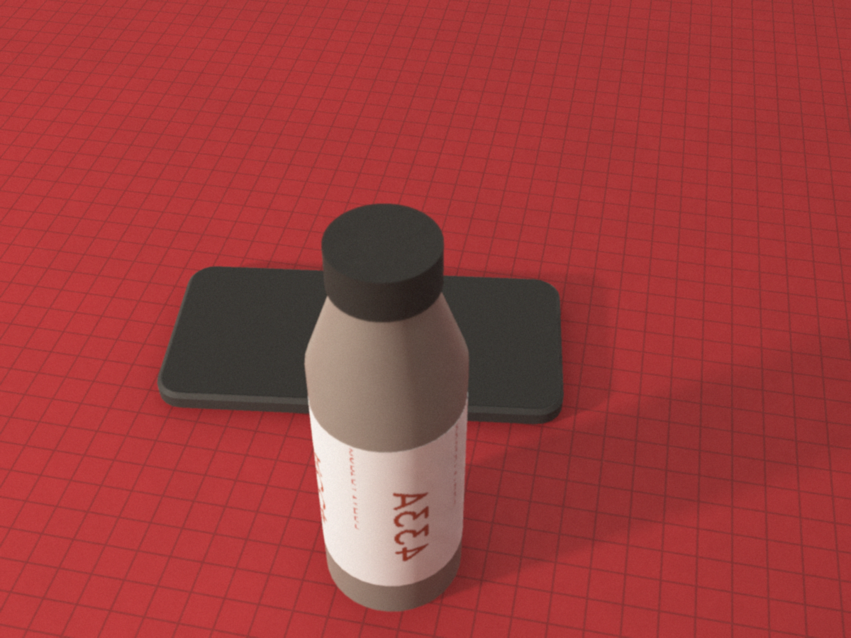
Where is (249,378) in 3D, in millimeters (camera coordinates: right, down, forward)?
(-65, 22, 403)

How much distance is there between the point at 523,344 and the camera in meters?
0.416

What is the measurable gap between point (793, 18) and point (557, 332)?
300 mm

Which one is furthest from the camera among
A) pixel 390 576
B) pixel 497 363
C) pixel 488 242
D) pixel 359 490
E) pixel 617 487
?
pixel 488 242

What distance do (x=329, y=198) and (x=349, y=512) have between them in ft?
0.702

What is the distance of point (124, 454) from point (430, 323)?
166 mm

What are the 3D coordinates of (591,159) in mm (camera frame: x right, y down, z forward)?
(79, -75, 514)

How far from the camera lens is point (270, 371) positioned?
406 mm

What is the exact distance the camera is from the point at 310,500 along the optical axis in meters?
0.374

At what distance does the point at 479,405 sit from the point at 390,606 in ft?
0.278

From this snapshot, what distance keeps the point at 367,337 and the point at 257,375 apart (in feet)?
0.476

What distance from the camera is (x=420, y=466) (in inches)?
11.60

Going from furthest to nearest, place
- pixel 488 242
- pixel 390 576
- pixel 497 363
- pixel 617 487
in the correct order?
pixel 488 242 > pixel 497 363 > pixel 617 487 > pixel 390 576

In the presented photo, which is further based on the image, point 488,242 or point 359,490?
point 488,242

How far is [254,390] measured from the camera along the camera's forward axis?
39.9cm

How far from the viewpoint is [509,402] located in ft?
1.296

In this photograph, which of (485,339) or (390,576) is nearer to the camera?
(390,576)

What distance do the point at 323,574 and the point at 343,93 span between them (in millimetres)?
283

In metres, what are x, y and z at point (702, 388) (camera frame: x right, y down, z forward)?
(0.105, 0.026, 0.411)

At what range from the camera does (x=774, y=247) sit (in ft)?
1.538

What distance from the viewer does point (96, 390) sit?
41.0 cm

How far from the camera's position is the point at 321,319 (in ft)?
0.922
